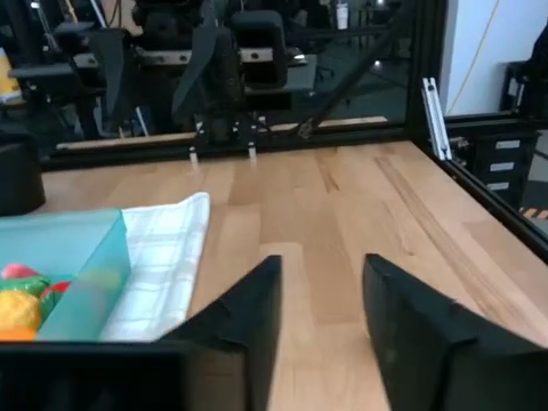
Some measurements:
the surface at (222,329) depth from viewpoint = 0.064 meters
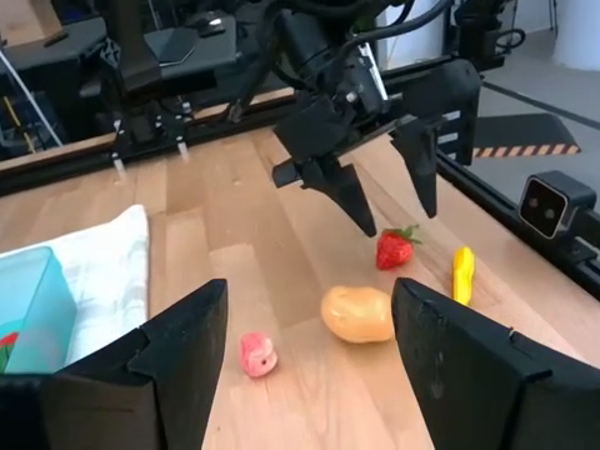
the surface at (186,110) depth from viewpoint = 0.725 meters
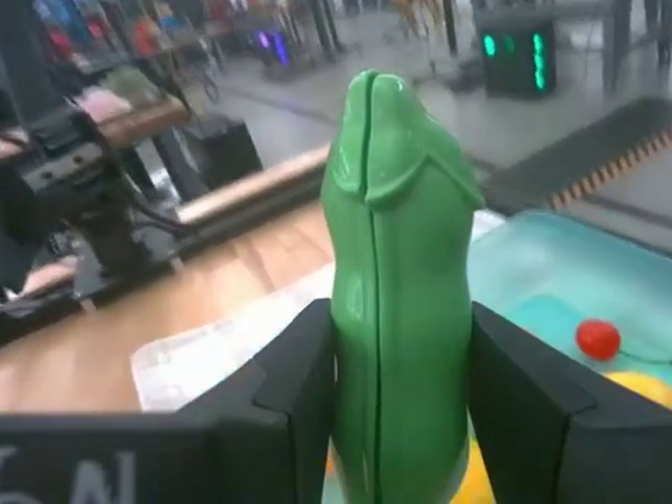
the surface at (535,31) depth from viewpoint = 2.854 meters
